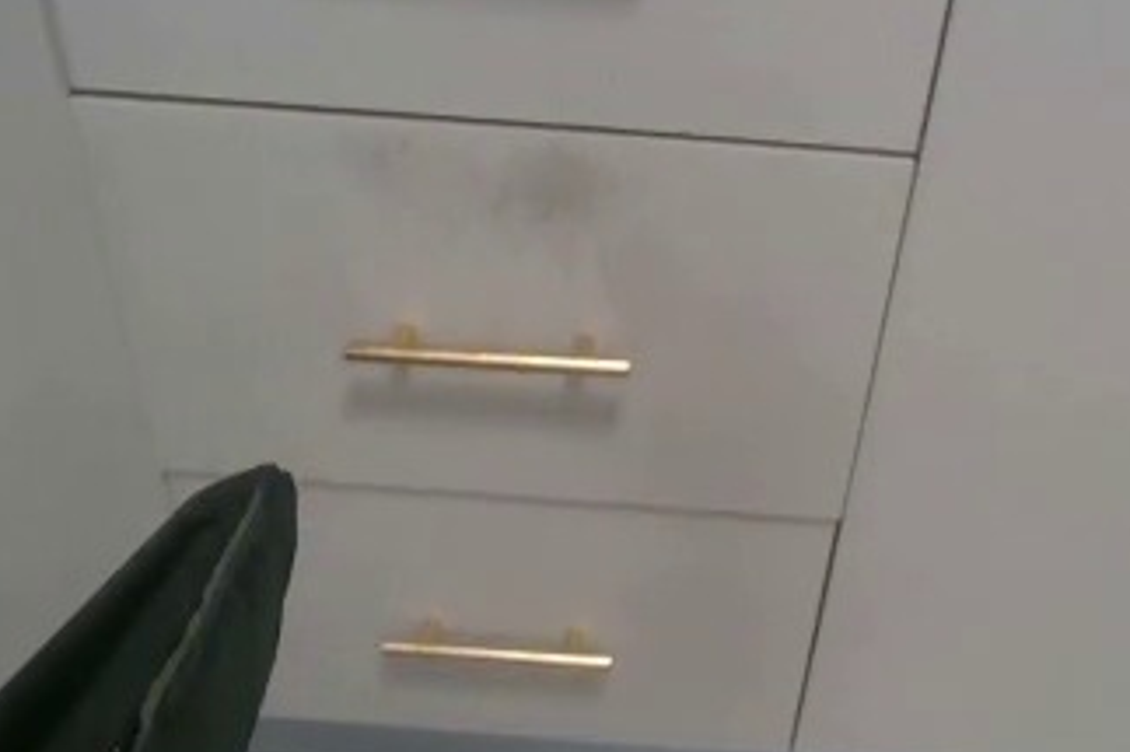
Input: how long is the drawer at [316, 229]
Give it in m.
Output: 0.376 meters
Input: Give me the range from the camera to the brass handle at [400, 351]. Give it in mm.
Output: 569 millimeters
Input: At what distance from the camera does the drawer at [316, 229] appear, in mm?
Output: 541 millimeters
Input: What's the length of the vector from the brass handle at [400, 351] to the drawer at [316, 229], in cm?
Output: 7.0 centimeters
